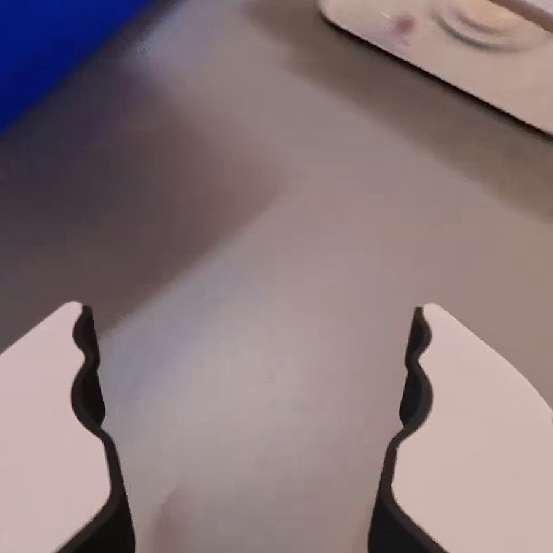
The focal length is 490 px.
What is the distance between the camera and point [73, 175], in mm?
335 mm

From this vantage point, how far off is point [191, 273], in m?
0.30 m

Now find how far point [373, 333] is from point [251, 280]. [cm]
8 cm

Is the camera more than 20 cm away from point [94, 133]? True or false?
true

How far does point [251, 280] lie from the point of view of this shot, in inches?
12 in

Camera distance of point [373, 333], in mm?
284 mm

